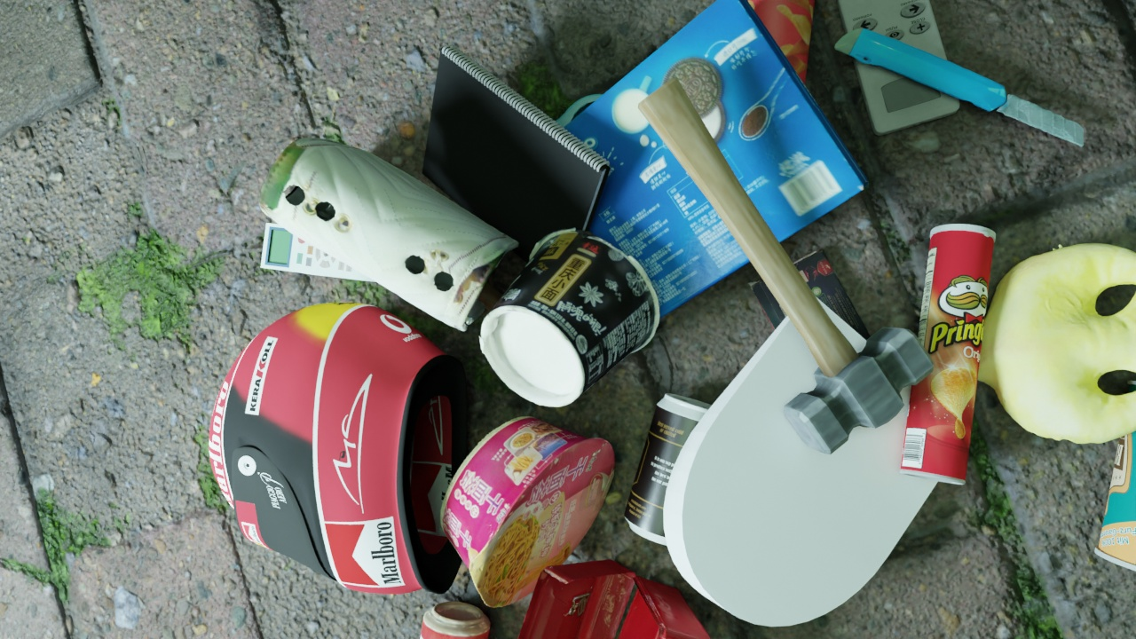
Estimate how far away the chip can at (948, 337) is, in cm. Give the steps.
Edge pixels: (964, 223), (931, 478)
Physical size across the line of sight ≈ 21.9 cm
Size in pixels = √((964 − 931)² + (478 − 223)²) = 257 px
Focal length ≈ 810 px
Depth = focal length × physical size ÷ size in pixels = 810 × 21.9 ÷ 257 = 69.0 cm
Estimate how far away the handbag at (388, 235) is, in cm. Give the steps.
Edge pixels: (275, 160), (485, 284)
Physical size across the line of sight ≈ 21.3 cm
Size in pixels = √((485 − 275)² + (284 − 160)²) = 244 px
Depth = focal length × physical size ÷ size in pixels = 810 × 21.3 ÷ 244 = 70.7 cm
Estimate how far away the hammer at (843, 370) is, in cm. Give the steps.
Edge pixels: (641, 100), (909, 387)
Physical size across the line of sight ≈ 31.5 cm
Size in pixels = √((909 − 641)² + (387 − 100)²) = 393 px
Depth = focal length × physical size ÷ size in pixels = 810 × 31.5 ÷ 393 = 64.9 cm
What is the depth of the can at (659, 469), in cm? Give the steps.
Edge pixels: (686, 397), (641, 537)
Physical size across the line of sight ≈ 13.6 cm
Size in pixels = √((686 − 641)² + (537 − 397)²) = 147 px
Depth = focal length × physical size ÷ size in pixels = 810 × 13.6 ÷ 147 = 74.9 cm
